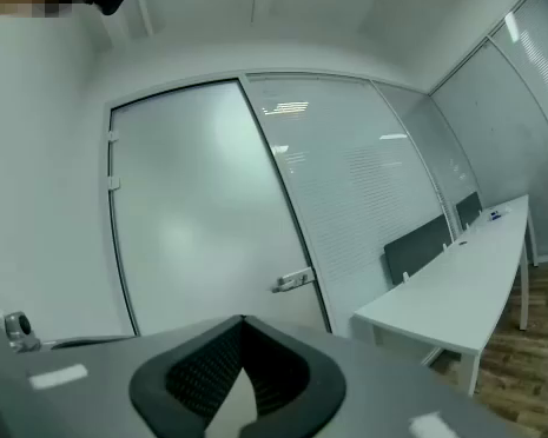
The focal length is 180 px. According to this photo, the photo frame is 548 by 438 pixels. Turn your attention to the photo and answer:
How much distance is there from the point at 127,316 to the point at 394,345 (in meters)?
1.223

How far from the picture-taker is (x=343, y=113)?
1.201m

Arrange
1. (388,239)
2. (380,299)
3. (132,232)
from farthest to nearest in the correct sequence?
(388,239) → (380,299) → (132,232)

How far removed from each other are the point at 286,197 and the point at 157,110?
3.195ft

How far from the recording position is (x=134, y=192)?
0.735m

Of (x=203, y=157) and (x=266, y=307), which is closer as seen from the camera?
(x=266, y=307)

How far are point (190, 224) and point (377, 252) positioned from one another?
3.361ft

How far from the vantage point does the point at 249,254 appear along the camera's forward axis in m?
0.800

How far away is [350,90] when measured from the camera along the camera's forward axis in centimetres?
132.8

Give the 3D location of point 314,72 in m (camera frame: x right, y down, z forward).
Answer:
(0.361, -1.181, 1.240)

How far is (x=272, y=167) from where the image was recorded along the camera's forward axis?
0.944 m

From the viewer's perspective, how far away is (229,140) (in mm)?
928

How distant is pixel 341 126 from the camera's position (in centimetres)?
115.2

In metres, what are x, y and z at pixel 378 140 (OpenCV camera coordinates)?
(0.788, -0.580, 1.219)

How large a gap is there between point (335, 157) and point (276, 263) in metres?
0.726

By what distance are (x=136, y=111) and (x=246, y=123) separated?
2.412 feet

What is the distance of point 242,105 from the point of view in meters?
1.017

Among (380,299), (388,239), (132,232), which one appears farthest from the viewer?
(388,239)

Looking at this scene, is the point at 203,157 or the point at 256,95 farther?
the point at 256,95

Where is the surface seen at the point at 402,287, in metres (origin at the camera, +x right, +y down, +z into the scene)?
(0.720, 0.362, 0.861)

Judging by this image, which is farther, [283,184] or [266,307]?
[283,184]

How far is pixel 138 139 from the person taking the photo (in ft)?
2.648

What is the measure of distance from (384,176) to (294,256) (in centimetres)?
85.5
